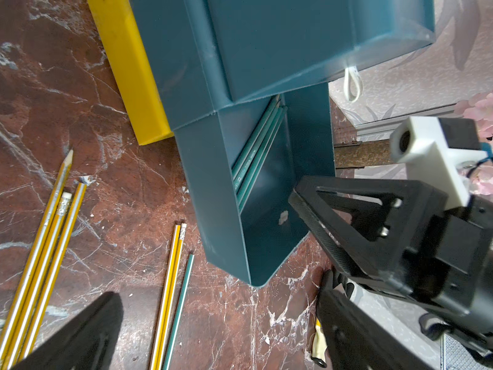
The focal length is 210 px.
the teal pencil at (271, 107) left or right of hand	Right.
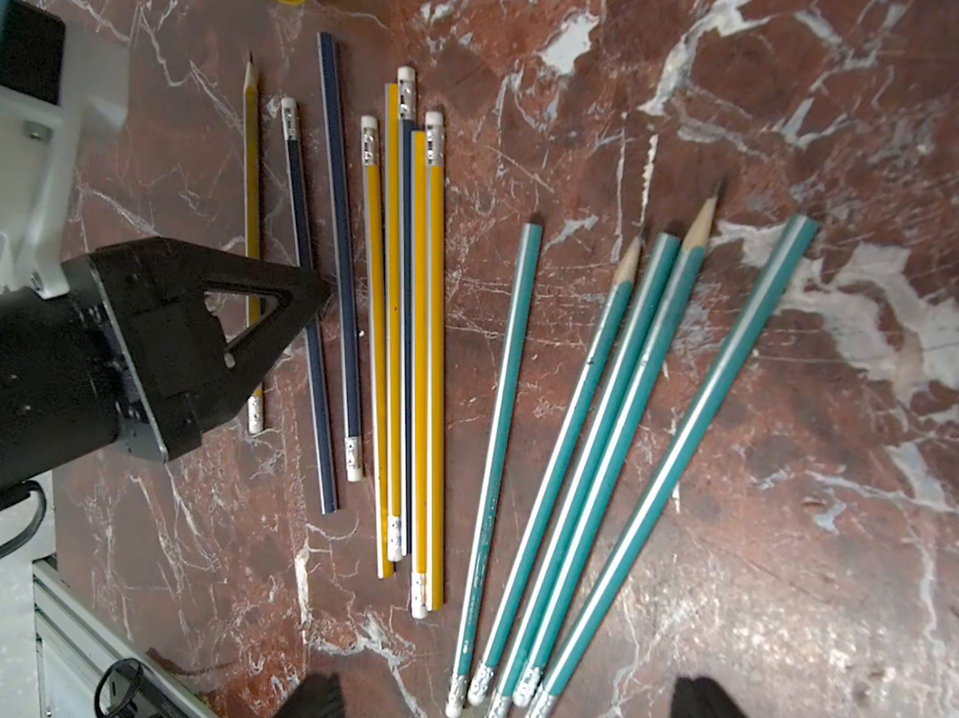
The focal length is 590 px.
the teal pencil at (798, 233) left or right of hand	Right.
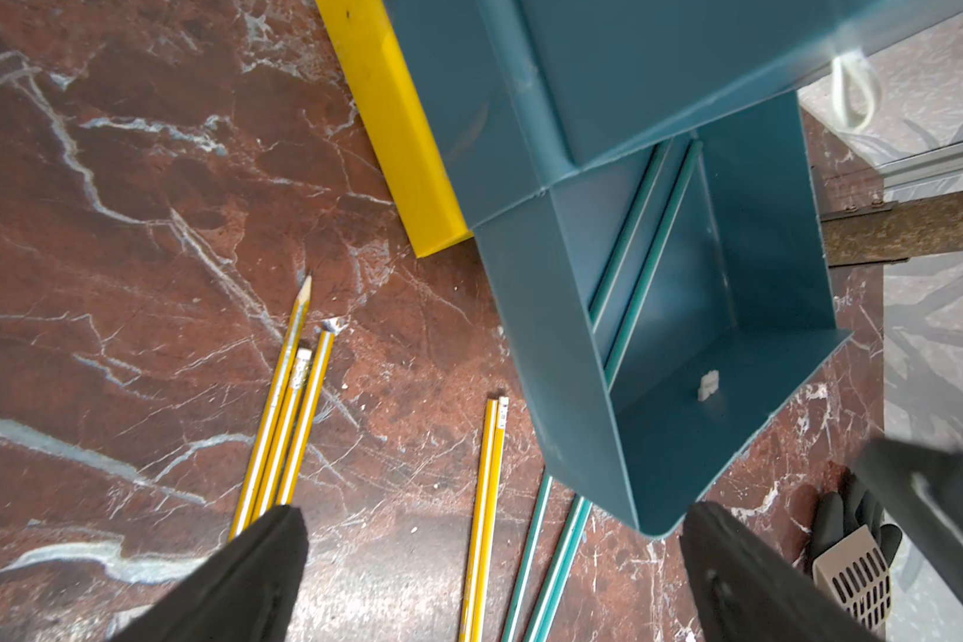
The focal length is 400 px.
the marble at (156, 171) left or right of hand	Left.
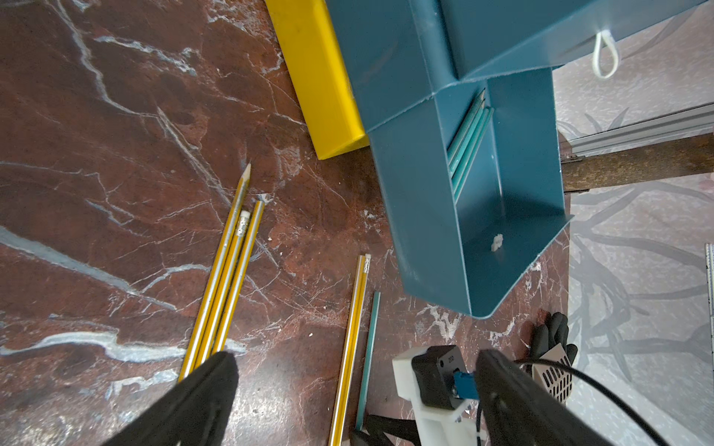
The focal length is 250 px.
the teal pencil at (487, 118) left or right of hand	Right.
